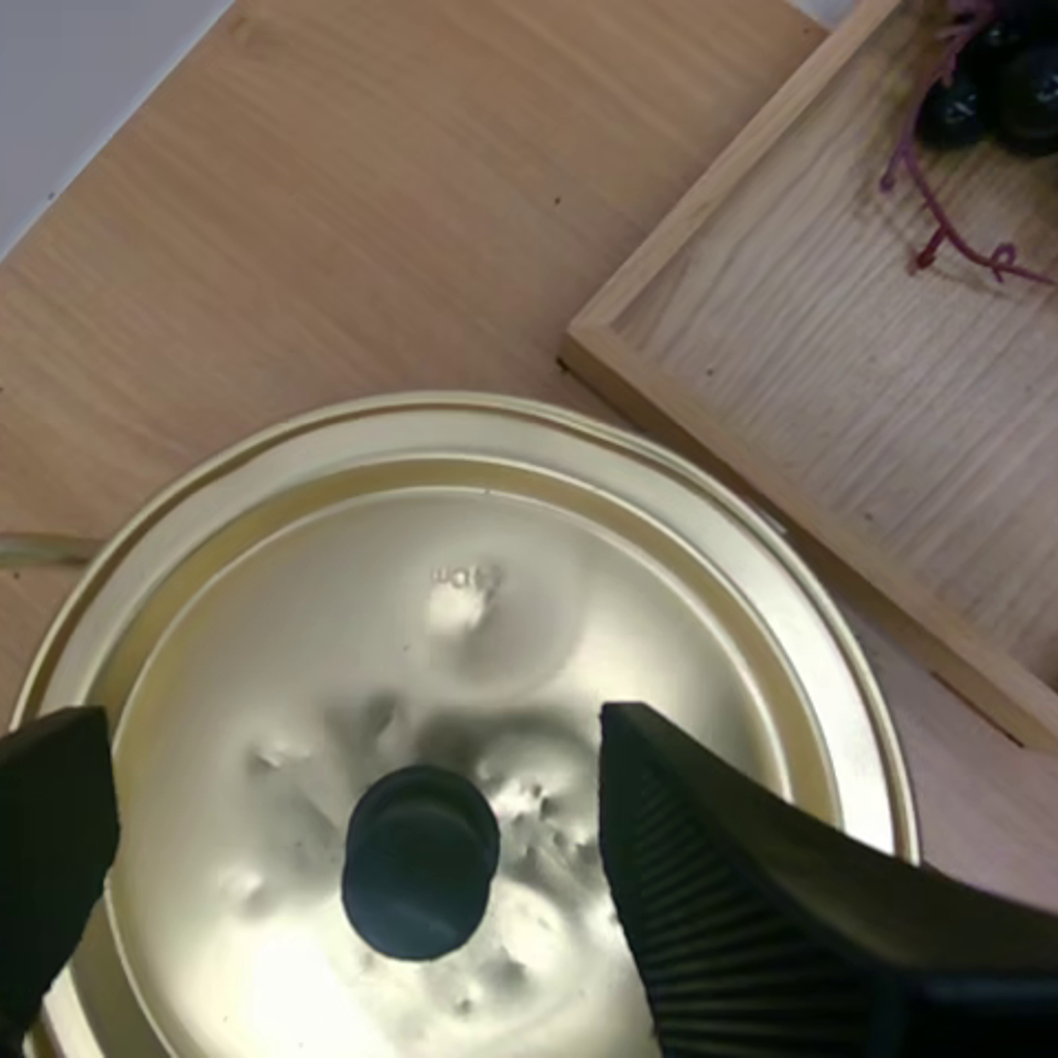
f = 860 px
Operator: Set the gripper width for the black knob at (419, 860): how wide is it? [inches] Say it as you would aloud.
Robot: One inch.
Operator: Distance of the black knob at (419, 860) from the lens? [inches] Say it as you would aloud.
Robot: Five inches.
